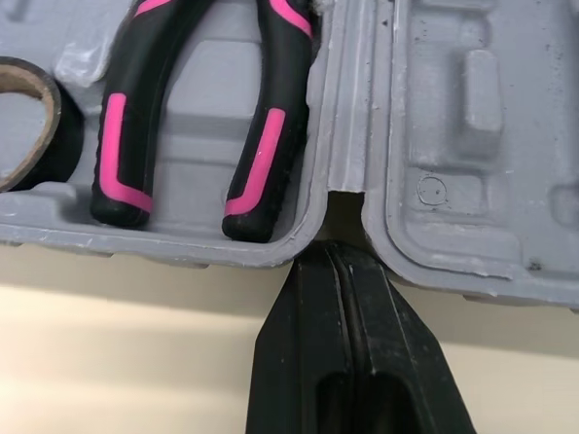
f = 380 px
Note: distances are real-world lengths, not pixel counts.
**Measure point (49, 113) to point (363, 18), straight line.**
Approximately 0.083m.

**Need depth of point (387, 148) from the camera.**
Approximately 0.083m.

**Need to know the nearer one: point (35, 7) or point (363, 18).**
Point (363, 18).

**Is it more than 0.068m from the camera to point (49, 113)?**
Yes.

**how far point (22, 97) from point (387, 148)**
Approximately 0.101m.

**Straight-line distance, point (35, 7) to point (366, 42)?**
Approximately 0.103m.

